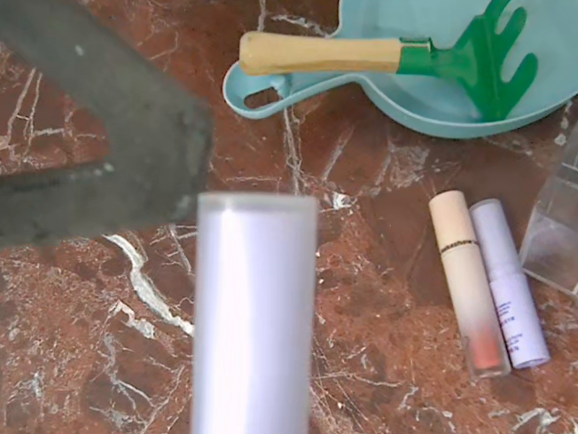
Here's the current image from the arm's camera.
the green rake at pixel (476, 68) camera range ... 362 mm.
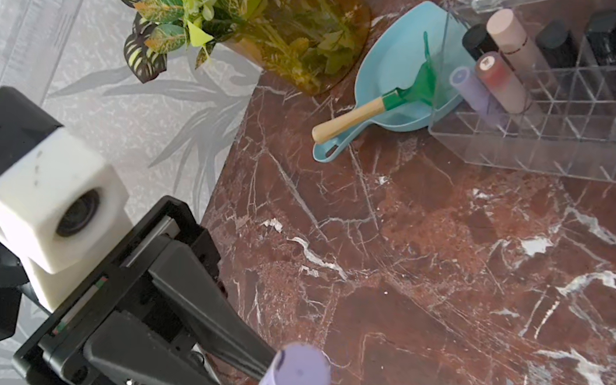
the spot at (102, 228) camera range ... 136 mm.
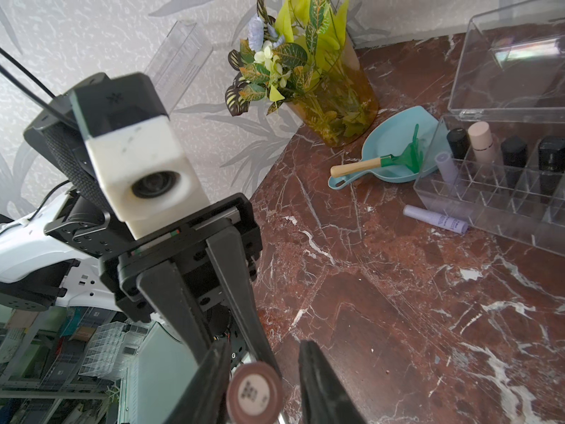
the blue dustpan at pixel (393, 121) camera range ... 493 mm.
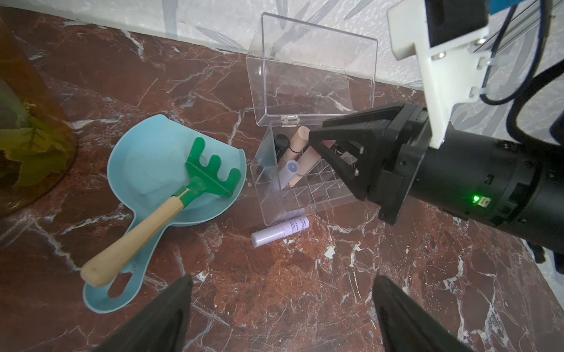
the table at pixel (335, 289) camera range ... 269 mm.
